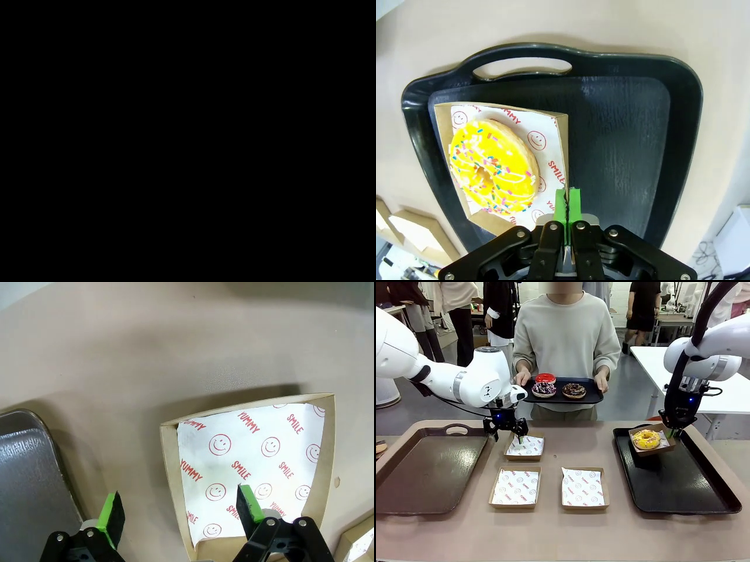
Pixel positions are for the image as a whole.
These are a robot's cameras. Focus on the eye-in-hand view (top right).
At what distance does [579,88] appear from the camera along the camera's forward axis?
173 mm

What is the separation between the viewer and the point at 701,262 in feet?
5.296

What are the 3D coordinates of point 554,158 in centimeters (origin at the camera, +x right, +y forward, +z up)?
(-0.6, 15.1, -0.9)

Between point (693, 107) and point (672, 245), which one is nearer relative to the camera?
point (693, 107)

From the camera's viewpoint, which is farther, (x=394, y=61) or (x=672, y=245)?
(x=672, y=245)

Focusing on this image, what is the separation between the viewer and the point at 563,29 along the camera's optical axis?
154mm

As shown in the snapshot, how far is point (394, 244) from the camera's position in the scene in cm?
50.4

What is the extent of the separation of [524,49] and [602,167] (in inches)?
5.09

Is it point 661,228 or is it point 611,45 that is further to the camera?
point 661,228

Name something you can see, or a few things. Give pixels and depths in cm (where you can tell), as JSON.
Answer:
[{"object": "donut box", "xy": [510, 110]}, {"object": "yellow donut", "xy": [508, 157], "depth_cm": 14.2}]

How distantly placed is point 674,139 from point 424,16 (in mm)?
277

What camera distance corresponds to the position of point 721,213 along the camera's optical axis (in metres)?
1.253

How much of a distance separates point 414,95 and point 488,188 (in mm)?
133

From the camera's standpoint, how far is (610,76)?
163mm

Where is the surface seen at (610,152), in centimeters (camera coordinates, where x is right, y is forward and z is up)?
(4.4, 19.6, -0.7)

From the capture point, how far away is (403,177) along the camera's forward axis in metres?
0.283

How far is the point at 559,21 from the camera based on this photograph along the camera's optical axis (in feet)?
0.495

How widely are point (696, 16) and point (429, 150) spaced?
0.305 m
